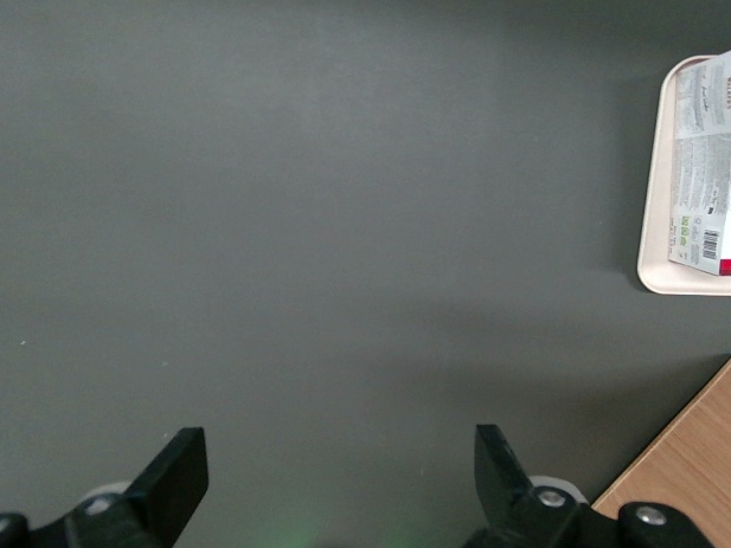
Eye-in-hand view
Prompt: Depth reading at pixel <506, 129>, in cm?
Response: About 53.6cm from the camera.

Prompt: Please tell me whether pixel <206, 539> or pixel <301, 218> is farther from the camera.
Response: Pixel <206, 539>, it's more distant.

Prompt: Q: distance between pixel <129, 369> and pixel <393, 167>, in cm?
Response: It's about 46.4cm.

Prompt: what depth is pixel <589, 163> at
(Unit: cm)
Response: Depth: 53.5cm.

